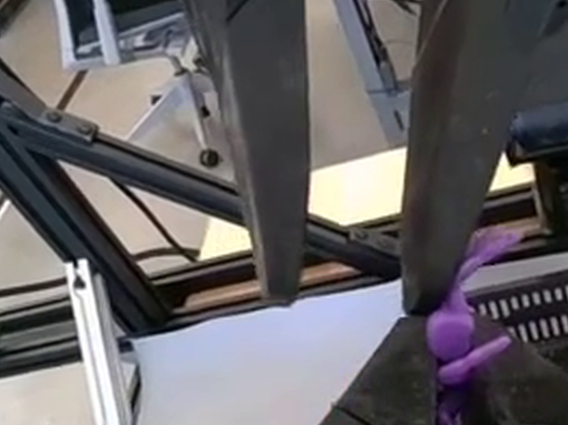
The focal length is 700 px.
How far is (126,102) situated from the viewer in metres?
2.897

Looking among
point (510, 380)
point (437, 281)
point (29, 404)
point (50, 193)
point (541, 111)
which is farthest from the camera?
point (29, 404)

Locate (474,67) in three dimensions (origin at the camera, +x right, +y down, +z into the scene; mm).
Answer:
(30, -23, 108)

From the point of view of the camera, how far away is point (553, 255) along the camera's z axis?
47.8 cm

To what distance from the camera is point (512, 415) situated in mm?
70

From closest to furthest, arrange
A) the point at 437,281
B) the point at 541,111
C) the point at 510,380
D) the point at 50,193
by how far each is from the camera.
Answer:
the point at 510,380, the point at 437,281, the point at 541,111, the point at 50,193

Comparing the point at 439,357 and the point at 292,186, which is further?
the point at 292,186

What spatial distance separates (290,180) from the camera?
11.3 cm

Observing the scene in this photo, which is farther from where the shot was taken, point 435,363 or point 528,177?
point 528,177

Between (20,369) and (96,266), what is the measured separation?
172 millimetres

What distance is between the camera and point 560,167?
1.494 feet

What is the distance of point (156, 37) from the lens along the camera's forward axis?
2.345 meters

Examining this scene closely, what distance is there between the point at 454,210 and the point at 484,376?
0.102 feet

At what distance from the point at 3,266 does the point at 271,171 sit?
8.027 feet

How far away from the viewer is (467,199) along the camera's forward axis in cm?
10.6

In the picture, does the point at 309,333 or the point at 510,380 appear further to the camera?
the point at 309,333

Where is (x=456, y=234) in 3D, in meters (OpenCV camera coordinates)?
(0.026, 0.003, 0.104)

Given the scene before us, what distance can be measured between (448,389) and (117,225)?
0.520 metres

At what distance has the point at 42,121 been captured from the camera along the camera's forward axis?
1.539 feet

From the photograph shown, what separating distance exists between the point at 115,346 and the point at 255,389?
119 mm

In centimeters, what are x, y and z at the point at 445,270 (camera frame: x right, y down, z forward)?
(2.4, 0.9, 10.2)

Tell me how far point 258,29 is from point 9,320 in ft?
2.113

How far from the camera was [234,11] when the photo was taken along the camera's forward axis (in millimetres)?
112
